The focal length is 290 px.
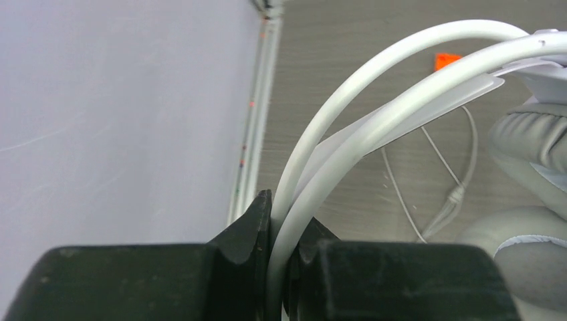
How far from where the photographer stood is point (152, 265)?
0.106ft

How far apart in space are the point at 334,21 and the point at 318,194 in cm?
58.0

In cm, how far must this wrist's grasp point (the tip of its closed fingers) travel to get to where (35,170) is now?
31.5

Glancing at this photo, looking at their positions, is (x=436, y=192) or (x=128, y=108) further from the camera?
(x=436, y=192)

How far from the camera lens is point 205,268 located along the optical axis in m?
0.032

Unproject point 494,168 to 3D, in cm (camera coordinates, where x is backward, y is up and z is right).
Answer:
(-42.4, -0.9, 31.3)

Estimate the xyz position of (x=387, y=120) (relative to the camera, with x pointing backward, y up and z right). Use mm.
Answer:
(-78, 11, 28)

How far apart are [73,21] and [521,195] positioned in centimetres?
62.5

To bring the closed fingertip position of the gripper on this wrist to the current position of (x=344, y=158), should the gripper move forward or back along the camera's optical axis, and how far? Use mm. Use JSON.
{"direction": "back", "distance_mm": 69}

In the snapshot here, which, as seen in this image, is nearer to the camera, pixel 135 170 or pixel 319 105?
pixel 135 170

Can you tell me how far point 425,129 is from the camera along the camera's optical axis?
0.471 m

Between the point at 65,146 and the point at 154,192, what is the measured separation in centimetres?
14.9

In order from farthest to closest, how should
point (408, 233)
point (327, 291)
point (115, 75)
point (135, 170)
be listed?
point (408, 233), point (135, 170), point (115, 75), point (327, 291)

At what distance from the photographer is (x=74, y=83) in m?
0.341

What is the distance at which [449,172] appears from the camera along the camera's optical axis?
447mm

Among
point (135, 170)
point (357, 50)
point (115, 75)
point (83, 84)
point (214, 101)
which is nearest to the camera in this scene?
point (83, 84)

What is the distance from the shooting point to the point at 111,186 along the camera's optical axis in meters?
0.395

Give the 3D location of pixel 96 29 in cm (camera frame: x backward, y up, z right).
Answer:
(-35.9, 16.7, -23.5)

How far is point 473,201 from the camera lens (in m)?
0.427

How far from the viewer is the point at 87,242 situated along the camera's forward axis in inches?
14.57

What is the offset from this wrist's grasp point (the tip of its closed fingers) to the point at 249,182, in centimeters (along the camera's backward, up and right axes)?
(-43.9, -2.4, -6.6)

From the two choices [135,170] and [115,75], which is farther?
[135,170]

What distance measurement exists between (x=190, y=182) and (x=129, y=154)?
0.138 m

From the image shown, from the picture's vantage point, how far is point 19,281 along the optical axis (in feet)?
1.009

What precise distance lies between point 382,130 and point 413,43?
0.045 m

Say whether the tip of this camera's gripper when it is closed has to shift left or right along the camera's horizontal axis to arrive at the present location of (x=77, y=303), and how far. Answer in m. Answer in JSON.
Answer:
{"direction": "left", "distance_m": 0.019}

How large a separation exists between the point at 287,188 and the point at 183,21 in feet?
1.599
